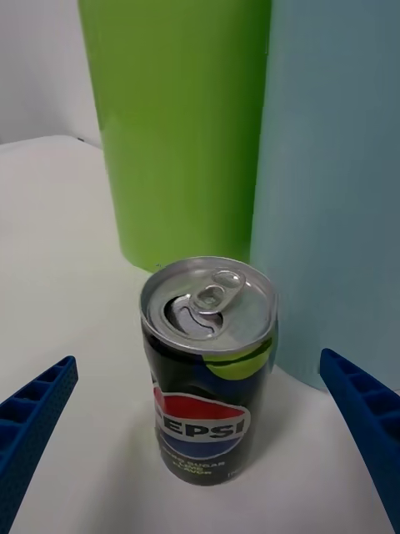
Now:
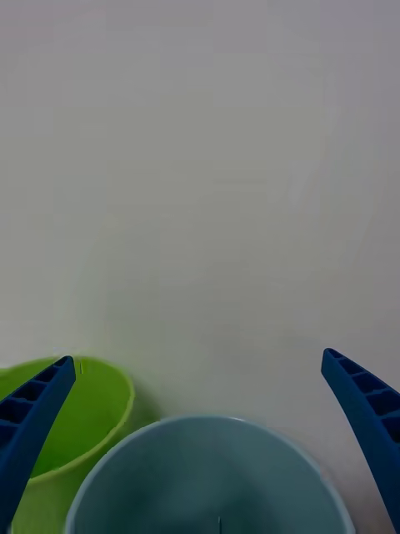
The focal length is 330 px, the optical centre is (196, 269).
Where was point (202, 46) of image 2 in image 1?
out of view
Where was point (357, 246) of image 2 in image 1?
out of view
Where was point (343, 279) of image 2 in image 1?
out of view
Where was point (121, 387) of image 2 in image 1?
out of view
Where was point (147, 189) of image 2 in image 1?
out of view
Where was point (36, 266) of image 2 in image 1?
out of view
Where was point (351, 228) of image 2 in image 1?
out of view
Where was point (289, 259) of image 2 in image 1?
out of view
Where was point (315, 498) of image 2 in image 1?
out of view
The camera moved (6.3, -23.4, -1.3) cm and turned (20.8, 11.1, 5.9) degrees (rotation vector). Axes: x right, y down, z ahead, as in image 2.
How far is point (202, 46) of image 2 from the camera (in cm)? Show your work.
Same point in image 1: out of view, so can't triangulate
Depth by eye ≈ 23.2 cm
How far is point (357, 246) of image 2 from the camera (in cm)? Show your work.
Same point in image 1: out of view, so can't triangulate
Depth by eye ≈ 20.5 cm
